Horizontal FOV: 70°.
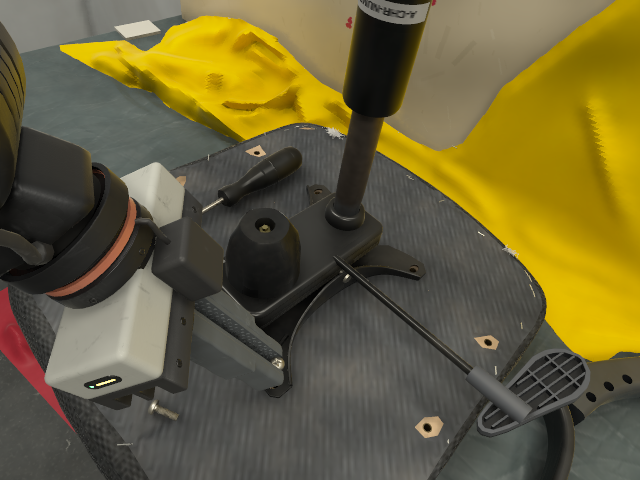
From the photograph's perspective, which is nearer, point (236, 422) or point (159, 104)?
point (236, 422)

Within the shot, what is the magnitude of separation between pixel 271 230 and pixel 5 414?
1.092 m

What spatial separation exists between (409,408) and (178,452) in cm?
19.3

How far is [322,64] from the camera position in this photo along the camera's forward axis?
0.744 metres

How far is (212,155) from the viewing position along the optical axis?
58.7 centimetres

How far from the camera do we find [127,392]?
8.93 inches

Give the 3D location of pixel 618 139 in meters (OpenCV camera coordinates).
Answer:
(0.319, -0.108, 0.490)

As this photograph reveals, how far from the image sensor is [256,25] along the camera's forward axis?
803 mm

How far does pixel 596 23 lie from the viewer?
45.4 cm

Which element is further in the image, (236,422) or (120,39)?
(120,39)

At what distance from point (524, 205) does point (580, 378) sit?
30.9cm

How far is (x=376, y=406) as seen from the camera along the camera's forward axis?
39.6 cm

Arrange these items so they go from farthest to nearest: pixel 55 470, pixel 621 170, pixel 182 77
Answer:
pixel 55 470 → pixel 182 77 → pixel 621 170

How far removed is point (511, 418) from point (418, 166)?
0.425 meters

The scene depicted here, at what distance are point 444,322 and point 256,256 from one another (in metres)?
0.214

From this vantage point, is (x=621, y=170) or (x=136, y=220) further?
(x=621, y=170)

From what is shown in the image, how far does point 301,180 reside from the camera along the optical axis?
57.6 centimetres

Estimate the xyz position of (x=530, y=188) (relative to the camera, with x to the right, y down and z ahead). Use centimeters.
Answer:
(27.3, -6.7, 59.5)

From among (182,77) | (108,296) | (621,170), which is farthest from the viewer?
(182,77)

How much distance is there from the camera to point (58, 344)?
0.219m

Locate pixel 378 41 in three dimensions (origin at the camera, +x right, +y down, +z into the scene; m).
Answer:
(0.040, -0.137, 0.315)

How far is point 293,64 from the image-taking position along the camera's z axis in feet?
2.460

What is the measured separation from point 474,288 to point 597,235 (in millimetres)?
194
